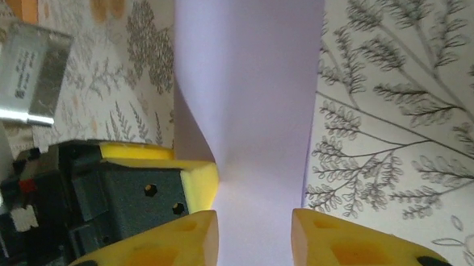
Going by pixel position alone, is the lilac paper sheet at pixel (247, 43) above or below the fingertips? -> Above.
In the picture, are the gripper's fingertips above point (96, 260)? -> Yes.
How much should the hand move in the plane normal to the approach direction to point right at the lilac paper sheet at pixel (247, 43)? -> 2 mm left, 32 mm up.
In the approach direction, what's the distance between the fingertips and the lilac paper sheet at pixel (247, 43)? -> Around 88 mm.
